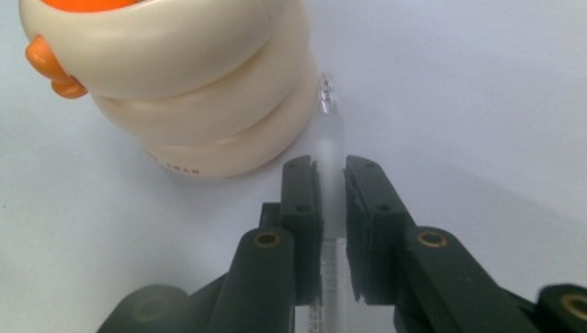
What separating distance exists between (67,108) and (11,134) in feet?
0.13

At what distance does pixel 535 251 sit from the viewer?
138 mm

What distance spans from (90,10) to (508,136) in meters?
0.19

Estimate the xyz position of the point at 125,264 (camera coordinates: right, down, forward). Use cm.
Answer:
(-8.3, 4.8, 17.0)

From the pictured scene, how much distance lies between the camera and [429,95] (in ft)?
0.59

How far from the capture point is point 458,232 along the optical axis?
14.7 cm

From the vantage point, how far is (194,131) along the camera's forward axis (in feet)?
0.45

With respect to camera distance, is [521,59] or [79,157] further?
[79,157]

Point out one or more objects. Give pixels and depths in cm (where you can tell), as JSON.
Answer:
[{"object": "clear plastic pen", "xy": [330, 133]}, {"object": "cream pen holder", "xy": [193, 76], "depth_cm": 11.2}]

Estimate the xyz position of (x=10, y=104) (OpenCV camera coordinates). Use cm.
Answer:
(-19.8, -4.3, 24.0)

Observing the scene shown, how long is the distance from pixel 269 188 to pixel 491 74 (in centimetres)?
13.2

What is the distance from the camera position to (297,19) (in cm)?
13.8

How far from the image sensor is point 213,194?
0.584ft

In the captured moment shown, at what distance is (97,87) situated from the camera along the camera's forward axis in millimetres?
111

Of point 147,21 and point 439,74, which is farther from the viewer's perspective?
point 439,74

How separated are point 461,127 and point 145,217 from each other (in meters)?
0.17

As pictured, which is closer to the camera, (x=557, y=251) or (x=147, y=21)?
(x=147, y=21)

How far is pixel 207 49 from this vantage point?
10.6 cm
